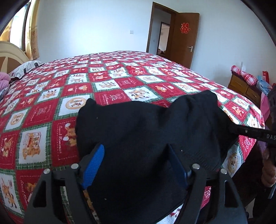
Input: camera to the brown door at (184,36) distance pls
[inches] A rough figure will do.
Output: Approximately 66 inches
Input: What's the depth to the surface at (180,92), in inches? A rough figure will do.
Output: Approximately 11 inches
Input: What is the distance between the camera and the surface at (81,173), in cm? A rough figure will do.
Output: Approximately 6 centimetres
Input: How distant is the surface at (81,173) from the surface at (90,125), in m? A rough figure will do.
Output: Approximately 0.08 metres
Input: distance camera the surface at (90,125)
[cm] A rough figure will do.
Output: Approximately 14 centimetres
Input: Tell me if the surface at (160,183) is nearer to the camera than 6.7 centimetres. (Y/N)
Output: N
